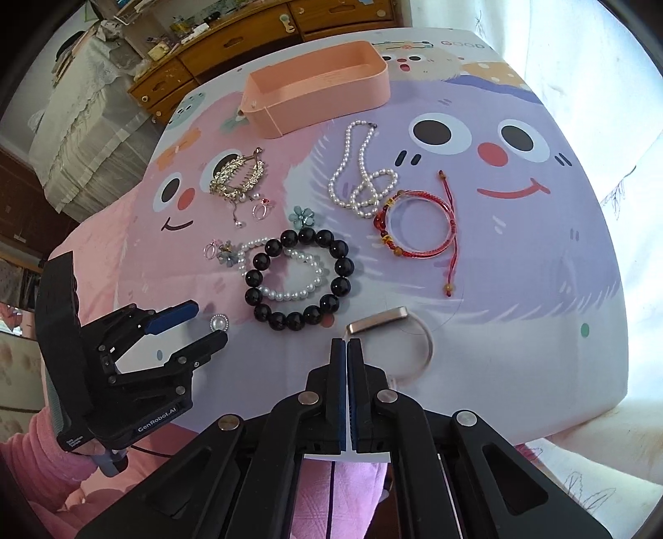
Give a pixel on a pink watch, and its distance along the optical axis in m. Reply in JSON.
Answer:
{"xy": [390, 328], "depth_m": 0.188}

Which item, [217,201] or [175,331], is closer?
[175,331]

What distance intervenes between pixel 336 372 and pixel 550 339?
18.3 centimetres

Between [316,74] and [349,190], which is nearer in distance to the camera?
[349,190]

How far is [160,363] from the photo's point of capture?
0.765 feet

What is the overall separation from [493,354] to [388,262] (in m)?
0.111

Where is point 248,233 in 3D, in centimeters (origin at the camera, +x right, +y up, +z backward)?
(-9.4, 5.1, -23.7)

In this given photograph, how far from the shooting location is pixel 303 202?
0.230 m

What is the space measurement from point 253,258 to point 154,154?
39.2cm

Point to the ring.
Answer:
(218, 322)

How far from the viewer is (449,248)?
0.623 ft

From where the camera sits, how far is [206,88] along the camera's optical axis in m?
0.373

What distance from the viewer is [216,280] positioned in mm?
235

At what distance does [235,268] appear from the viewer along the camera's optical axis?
0.760ft

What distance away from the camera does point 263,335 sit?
0.688 feet

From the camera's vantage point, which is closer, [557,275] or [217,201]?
[557,275]

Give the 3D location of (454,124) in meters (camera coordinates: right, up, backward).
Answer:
(0.120, 0.173, -0.215)

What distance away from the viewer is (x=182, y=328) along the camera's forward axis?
23.4cm

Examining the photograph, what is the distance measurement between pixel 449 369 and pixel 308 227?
0.166m
